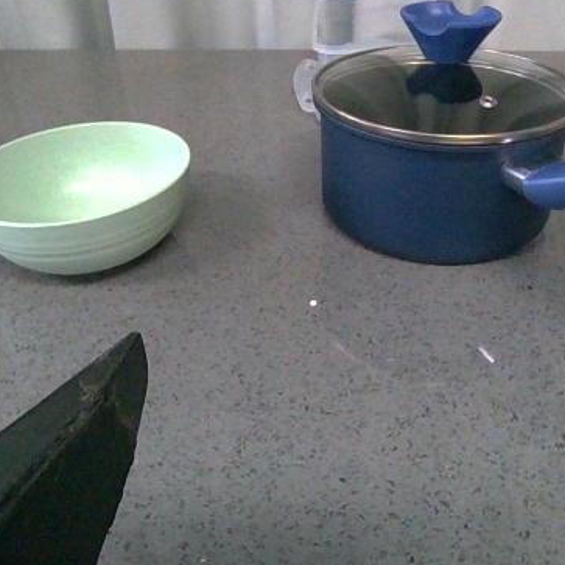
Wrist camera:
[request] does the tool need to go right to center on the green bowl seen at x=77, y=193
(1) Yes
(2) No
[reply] 2
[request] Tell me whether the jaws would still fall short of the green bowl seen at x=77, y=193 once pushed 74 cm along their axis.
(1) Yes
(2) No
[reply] 2
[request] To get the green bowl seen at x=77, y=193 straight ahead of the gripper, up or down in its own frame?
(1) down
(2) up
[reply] 1
